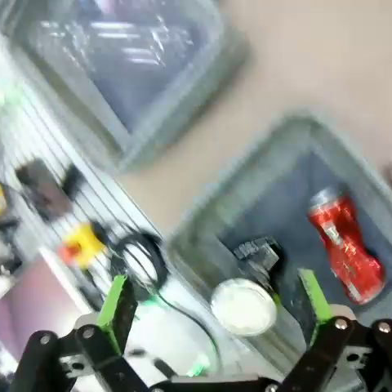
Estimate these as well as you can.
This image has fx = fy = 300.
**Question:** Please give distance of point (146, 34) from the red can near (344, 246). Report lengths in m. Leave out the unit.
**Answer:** 0.351

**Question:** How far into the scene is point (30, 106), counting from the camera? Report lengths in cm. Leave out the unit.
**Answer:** 64.2

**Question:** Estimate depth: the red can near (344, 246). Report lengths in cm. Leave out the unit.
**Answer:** 27.9

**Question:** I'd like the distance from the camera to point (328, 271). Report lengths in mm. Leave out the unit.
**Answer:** 332

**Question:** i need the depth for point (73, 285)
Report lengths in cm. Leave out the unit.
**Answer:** 66.2

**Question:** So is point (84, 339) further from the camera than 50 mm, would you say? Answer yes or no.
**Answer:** yes

